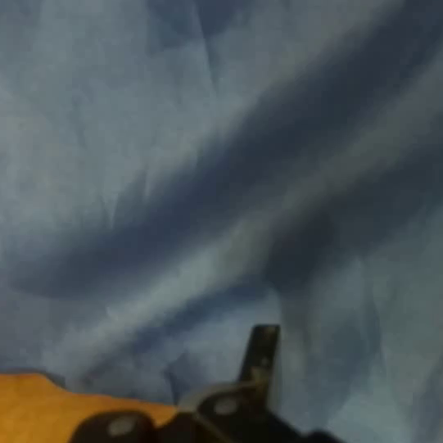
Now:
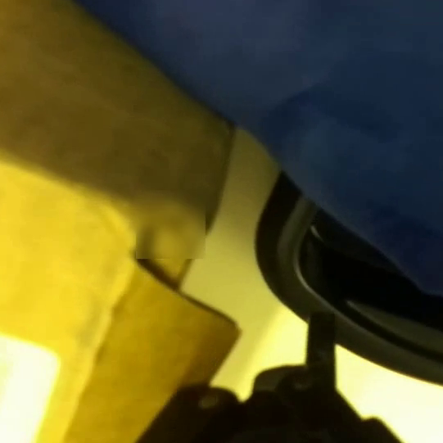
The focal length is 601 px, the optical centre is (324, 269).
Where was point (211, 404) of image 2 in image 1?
on the gripper
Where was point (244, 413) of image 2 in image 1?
on the gripper
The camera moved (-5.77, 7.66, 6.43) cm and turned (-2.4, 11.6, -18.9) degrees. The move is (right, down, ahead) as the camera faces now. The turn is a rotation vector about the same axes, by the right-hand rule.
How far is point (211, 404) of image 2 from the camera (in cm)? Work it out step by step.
Same point in image 1: it moves with the camera, so can't triangulate
Depth by eye ≈ 11.4 cm
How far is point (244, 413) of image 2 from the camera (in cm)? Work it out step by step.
Same point in image 1: it moves with the camera, so can't triangulate
Depth by eye ≈ 11.9 cm
